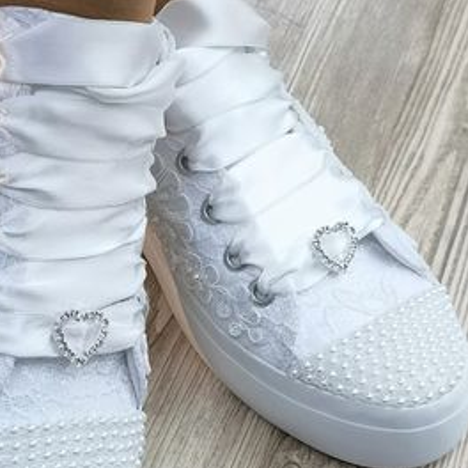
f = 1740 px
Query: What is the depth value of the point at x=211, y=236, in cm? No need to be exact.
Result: 67 centimeters
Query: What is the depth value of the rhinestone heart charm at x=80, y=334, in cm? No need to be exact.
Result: 61 centimeters
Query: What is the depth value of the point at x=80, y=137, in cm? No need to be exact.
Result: 60 centimeters
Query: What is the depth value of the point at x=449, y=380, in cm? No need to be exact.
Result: 65 centimeters
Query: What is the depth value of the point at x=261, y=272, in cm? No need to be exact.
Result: 66 centimeters
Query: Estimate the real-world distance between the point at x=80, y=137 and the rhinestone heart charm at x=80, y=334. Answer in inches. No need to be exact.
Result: 3 inches
